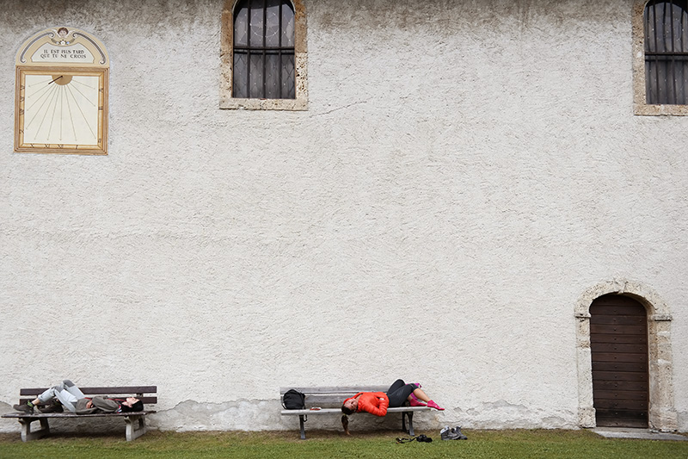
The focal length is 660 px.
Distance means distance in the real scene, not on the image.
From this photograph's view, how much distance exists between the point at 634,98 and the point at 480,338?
361 cm

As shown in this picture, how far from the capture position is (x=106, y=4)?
833 cm

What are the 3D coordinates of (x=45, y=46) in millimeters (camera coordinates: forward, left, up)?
(8250, 3708, 2262)

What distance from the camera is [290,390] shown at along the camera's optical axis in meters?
7.68

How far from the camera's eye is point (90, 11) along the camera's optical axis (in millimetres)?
8312

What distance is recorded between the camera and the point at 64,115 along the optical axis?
818 centimetres

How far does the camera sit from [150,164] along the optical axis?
8172 mm

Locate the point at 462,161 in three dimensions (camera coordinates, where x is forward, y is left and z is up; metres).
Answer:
(8.36, -1.49, 0.85)

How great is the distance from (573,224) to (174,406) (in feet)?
17.6

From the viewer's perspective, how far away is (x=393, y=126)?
27.5 feet

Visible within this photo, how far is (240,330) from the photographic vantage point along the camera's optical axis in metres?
8.02

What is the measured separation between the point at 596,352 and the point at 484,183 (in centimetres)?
255

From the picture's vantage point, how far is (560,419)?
26.6 ft

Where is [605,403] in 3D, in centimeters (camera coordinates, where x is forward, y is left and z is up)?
(833, -328, -218)

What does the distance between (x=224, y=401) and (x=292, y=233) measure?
2170 mm

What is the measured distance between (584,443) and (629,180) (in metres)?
3.29

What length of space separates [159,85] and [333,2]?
2433 millimetres

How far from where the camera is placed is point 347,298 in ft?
26.7
